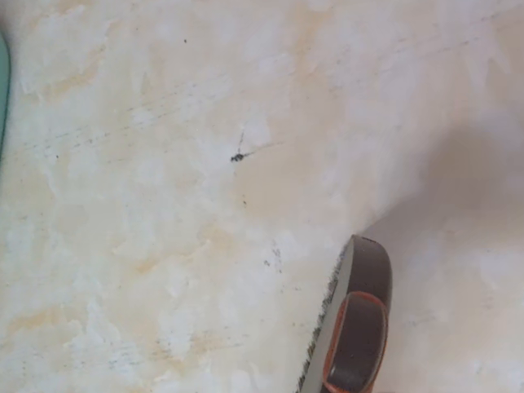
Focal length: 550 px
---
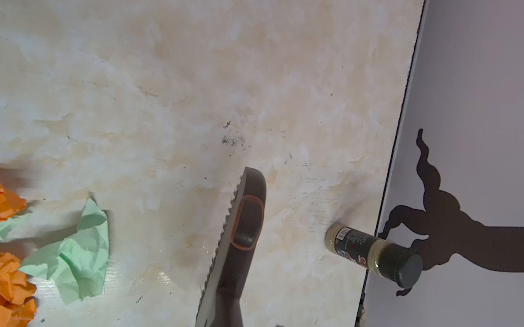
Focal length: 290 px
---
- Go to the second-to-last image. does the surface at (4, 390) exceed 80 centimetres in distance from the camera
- no
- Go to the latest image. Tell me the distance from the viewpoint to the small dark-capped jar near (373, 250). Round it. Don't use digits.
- thirty-three centimetres
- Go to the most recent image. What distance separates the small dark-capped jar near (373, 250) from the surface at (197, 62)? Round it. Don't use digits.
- twenty-seven centimetres
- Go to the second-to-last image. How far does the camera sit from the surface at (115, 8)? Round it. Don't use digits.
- thirty-eight centimetres
